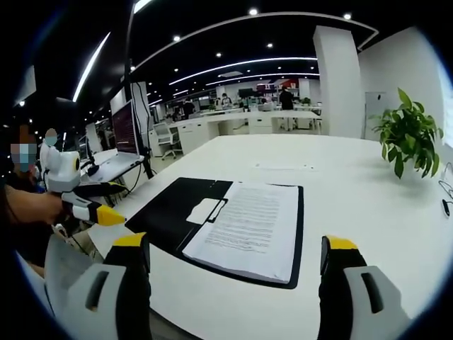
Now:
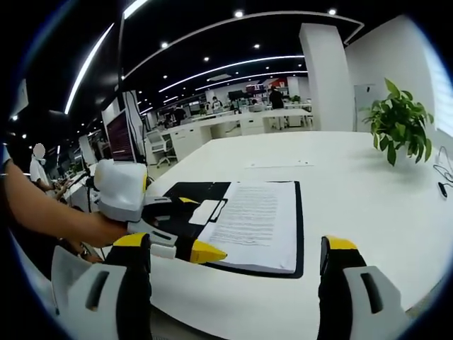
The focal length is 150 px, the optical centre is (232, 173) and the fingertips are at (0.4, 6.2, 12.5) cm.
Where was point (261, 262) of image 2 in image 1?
[255, 270]
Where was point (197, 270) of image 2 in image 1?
[190, 271]
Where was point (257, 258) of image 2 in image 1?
[251, 265]
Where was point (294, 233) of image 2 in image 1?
[292, 241]
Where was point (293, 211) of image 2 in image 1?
[294, 217]
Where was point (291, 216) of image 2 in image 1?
[292, 223]
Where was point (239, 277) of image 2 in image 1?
[232, 282]
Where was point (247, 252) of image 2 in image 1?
[242, 258]
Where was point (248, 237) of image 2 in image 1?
[245, 242]
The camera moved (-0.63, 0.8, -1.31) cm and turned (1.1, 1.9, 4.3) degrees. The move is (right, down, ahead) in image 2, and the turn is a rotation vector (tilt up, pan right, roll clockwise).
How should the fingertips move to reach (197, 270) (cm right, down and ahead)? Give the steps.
Same point in image 1: (190, 271)
Lens distortion: too large to triangulate
Estimated depth ≈ 24.2 cm
Right of the camera ≈ -6.9 cm
Down from the camera ≈ 19.0 cm
From the fingertips = (right, down, depth) - fingertips = (-6.9, 19.0, 24.2) - (0.4, 6.2, 12.5) = (-7.3, 12.8, 11.7) cm
Between the fingers? no
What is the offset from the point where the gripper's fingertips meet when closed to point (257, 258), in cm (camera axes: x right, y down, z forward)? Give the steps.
Same point in image 1: (251, 265)
Lens distortion: too large to triangulate
Estimated depth ≈ 23.7 cm
Right of the camera ≈ 4.5 cm
Down from the camera ≈ 15.4 cm
From the fingertips = (right, down, depth) - fingertips = (4.5, 15.4, 23.7) - (0.4, 6.2, 12.5) = (4.1, 9.2, 11.2) cm
Between the fingers? no
